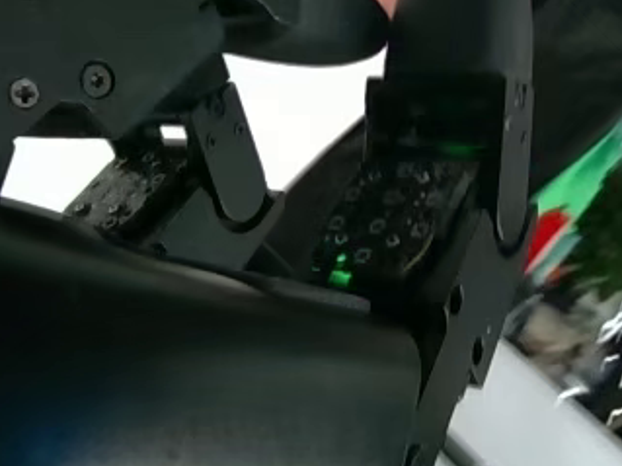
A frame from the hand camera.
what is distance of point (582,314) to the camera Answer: Approximately 15.2 feet.
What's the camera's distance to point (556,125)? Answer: Approximately 3.2 feet.
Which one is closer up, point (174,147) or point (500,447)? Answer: Point (174,147).
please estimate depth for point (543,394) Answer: Approximately 6.6 feet.
